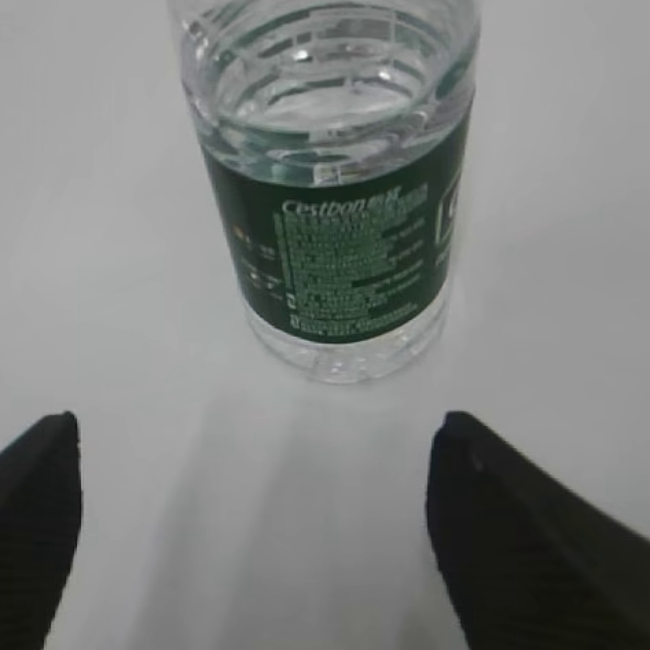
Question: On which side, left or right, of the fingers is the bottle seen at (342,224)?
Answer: Right

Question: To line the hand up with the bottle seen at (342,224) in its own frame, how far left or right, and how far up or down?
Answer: Right: 2.0 cm, up: 3.0 cm

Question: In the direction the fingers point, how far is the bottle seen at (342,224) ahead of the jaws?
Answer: Approx. 3.1 cm

